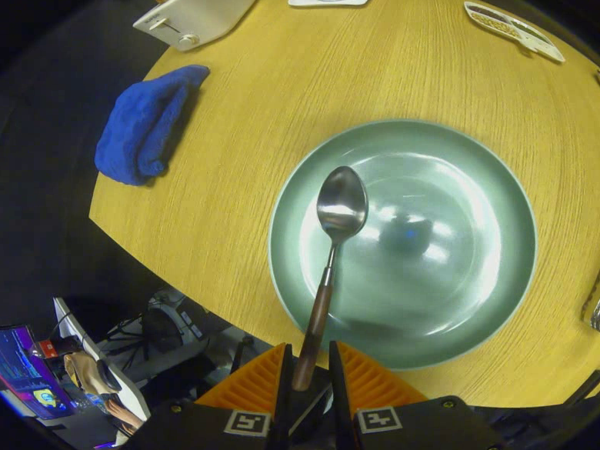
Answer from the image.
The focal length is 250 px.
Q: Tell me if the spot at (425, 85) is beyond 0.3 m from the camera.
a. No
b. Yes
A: a.
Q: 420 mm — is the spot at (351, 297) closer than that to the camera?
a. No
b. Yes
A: b.
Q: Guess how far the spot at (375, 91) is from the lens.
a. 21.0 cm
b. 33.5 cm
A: a.
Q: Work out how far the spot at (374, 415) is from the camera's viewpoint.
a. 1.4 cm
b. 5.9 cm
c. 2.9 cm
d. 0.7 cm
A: b.
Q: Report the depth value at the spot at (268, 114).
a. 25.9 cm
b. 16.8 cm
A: a.
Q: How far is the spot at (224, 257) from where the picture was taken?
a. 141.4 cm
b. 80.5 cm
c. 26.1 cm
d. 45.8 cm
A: c.
